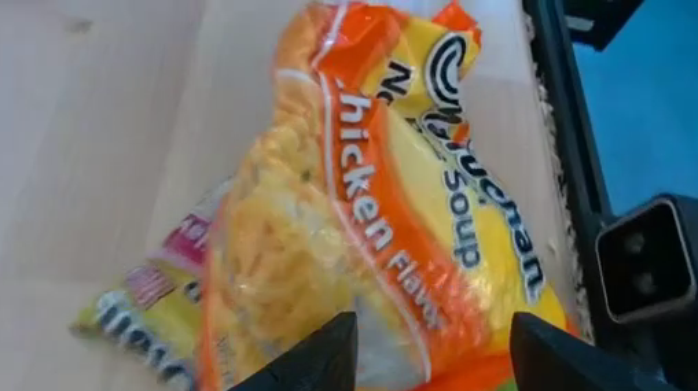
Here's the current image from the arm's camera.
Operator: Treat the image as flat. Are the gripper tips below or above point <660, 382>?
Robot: Above.
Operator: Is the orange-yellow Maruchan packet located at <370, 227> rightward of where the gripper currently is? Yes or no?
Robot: No.
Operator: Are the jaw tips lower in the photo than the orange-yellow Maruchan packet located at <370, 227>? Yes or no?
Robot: Yes.
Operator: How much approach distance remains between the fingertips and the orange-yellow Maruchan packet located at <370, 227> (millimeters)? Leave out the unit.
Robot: 8
